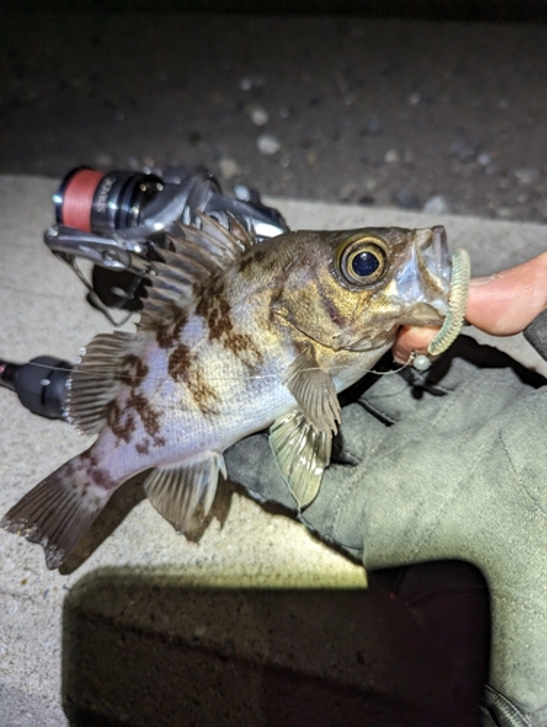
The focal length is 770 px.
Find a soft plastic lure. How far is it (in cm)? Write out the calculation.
Pixel: (454, 304)
Endpoints: (437, 355), (466, 250)
Size in the image = √((466 - 437)² + (355 - 250)²) = 109 px
Real size ≈ 3.1 cm
Distance from the camera = focal length · real size / size in the image = 770 · 3.1 / 109 = 21.9 cm
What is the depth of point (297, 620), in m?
0.280
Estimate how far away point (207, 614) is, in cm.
28.1
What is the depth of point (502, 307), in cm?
22.4
